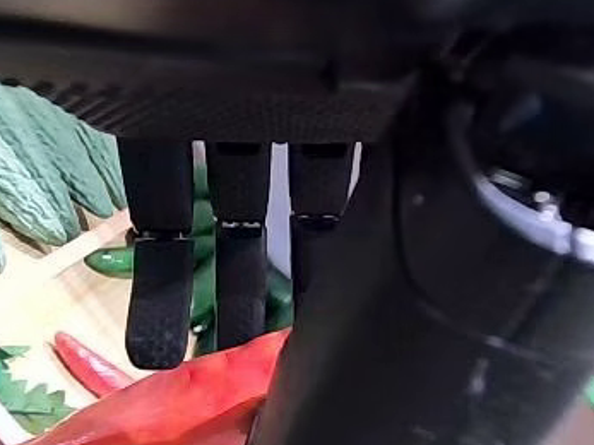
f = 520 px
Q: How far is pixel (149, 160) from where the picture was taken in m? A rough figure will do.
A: Around 0.15m
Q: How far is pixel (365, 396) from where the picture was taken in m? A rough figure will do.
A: Around 0.06m
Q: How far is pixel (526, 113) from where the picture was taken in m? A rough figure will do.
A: Around 0.05m
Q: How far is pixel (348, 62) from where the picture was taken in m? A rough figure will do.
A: Around 0.05m
